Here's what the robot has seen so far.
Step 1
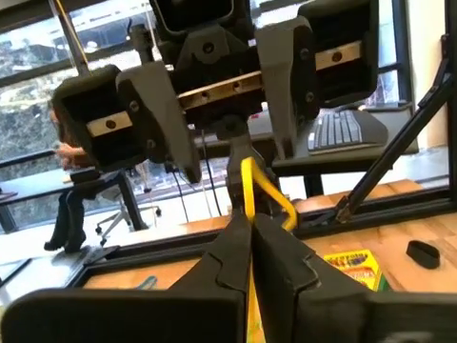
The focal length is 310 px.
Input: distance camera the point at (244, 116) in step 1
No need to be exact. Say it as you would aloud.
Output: eight inches
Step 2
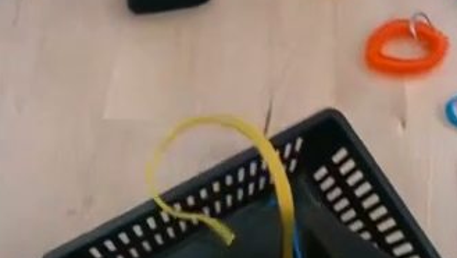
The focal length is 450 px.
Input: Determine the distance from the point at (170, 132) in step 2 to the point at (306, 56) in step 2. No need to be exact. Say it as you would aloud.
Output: four inches
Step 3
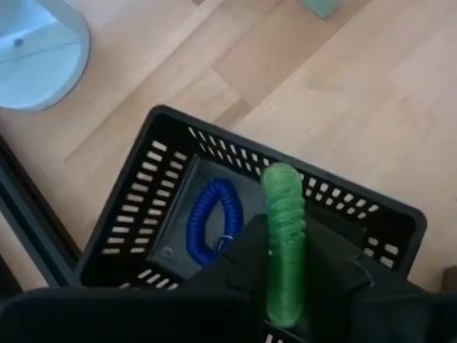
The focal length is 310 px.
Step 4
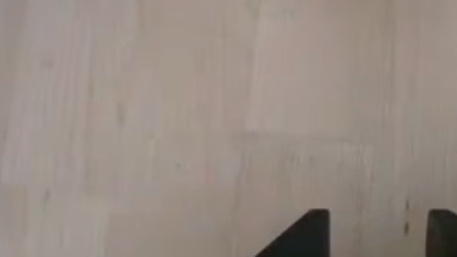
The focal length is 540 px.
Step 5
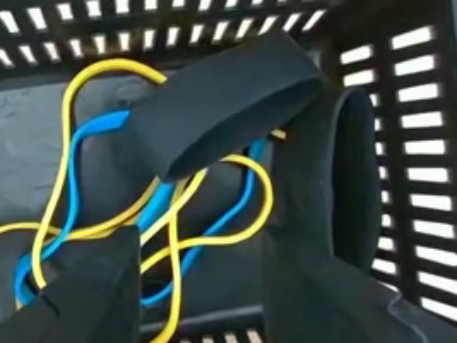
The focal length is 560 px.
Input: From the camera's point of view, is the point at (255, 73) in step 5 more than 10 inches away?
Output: no
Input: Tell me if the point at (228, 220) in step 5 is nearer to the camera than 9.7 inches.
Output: yes
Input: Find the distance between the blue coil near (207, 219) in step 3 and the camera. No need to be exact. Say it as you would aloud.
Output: eight inches
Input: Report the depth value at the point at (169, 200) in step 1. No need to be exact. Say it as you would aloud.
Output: one hundred sixteen inches
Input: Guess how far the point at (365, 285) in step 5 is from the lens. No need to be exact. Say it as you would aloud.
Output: three inches
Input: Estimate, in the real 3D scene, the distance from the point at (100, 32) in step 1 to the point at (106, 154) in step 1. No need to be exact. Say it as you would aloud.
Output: one hundred thirty-one inches
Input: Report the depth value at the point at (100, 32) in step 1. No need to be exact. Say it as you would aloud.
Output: one hundred eighteen inches
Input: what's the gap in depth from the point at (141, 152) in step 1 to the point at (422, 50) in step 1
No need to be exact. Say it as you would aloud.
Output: one hundred three inches
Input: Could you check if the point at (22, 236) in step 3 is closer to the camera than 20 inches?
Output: yes
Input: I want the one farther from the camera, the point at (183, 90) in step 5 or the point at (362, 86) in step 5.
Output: the point at (362, 86) in step 5
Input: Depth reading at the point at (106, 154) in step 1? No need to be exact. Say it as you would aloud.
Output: eight inches
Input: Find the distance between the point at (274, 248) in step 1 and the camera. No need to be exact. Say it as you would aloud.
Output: three inches
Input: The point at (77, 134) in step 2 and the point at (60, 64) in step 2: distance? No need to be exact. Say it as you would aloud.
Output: two inches
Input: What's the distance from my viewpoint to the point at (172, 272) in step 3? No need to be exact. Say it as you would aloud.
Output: eight inches
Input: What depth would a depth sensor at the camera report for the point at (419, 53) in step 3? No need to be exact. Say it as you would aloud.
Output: eight inches
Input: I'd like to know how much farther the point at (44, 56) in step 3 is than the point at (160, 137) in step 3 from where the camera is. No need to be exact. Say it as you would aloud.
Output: three inches
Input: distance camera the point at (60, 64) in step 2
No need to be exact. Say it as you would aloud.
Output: eleven inches
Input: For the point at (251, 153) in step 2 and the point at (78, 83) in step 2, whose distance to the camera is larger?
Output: the point at (78, 83) in step 2
